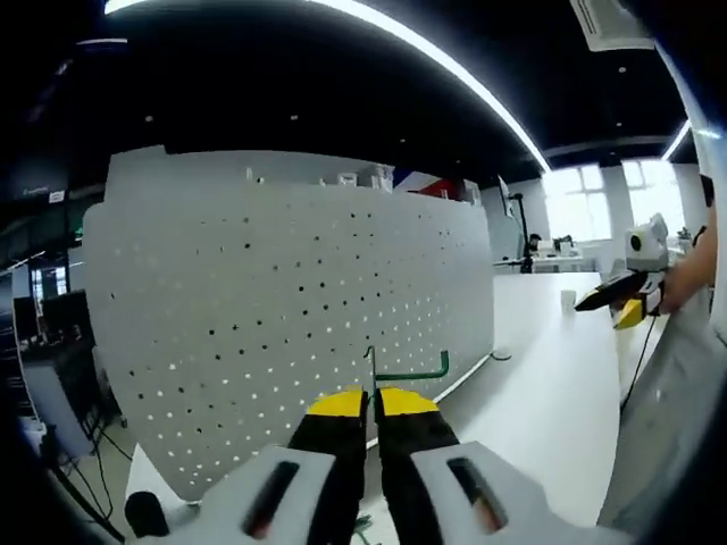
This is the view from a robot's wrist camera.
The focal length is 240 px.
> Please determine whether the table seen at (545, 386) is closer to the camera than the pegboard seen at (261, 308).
no
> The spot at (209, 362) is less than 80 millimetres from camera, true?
no
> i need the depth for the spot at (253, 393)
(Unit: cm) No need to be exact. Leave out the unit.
21
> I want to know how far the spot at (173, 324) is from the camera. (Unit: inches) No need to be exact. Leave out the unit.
7
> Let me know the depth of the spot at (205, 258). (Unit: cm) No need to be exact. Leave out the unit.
19
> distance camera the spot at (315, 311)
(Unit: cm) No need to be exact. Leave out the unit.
26
